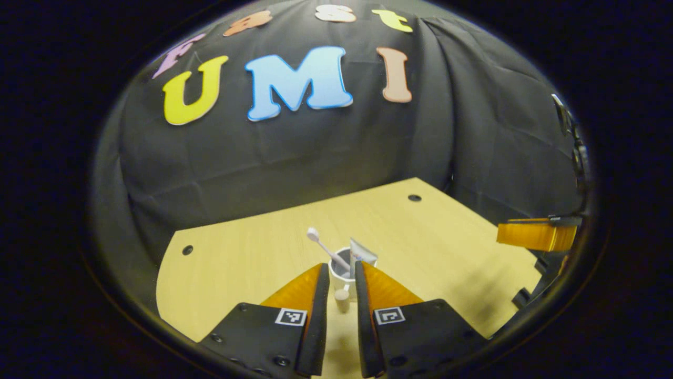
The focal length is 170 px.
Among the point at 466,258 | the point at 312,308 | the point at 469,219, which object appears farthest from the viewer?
the point at 469,219

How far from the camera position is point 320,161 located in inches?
25.31

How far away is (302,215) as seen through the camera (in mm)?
588

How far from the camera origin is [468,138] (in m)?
0.599

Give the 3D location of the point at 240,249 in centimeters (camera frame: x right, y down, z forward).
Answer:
(-30.3, 20.8, 43.1)

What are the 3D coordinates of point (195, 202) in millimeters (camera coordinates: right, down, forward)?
(-647, 59, 554)

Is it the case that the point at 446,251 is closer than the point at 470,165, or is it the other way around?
the point at 446,251

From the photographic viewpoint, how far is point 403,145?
70.9 centimetres

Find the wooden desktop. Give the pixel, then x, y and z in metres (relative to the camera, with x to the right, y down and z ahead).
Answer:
[446,252], at (0.299, 0.190, 0.353)

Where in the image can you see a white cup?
(337, 273)

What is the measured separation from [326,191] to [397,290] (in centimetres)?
62.0

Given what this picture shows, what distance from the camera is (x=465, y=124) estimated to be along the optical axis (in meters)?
0.588

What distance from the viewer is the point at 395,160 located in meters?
0.730

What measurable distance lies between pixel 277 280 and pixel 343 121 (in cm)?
64.1

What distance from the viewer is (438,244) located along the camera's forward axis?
15.25 inches

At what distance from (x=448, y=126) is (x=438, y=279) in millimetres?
868

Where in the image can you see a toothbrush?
[313,233]

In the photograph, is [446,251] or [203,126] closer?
[446,251]

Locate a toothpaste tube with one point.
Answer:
(363, 254)

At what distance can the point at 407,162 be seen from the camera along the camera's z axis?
754 millimetres

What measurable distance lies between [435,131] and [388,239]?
2.248 feet
